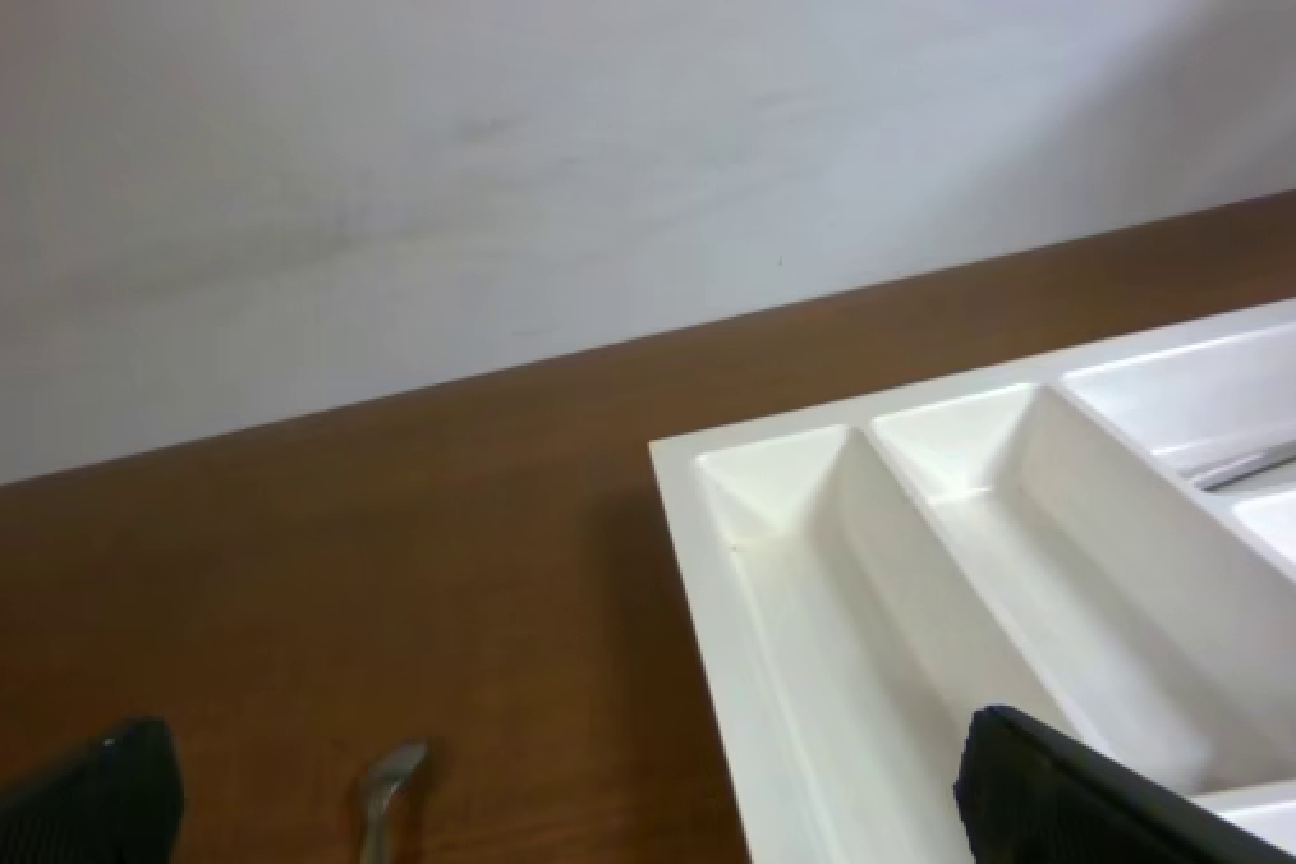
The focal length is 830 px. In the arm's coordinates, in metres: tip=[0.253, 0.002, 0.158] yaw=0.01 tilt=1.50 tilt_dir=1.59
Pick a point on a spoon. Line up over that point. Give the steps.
Spoon: pixel (394, 768)
Where the gripper would land: below the picture
Error right in the picture ~ -0.107 m
Error up in the picture ~ 0.151 m
Picture right, in the arm's axes = (cos(yaw), sin(yaw)) = (cos(0.01), sin(0.01)) = (1.000, 0.010)
Picture up, in the arm's axes = (-sin(yaw), cos(yaw)) = (-0.010, 1.000)
Move = error right * picture right + error up * picture up = -0.107 * (1.000, 0.010) + 0.151 * (-0.010, 1.000) = (-0.109, 0.150) m
New position = tip + move = (0.253, 0.002) + (-0.109, 0.150) = (0.144, 0.152) m
Length of the move = sqrt((-0.109)**2 + 0.150**2) = 0.185 m
Lined up to begin with (within 0.02 m)? 0.185 >= 0.02, so no
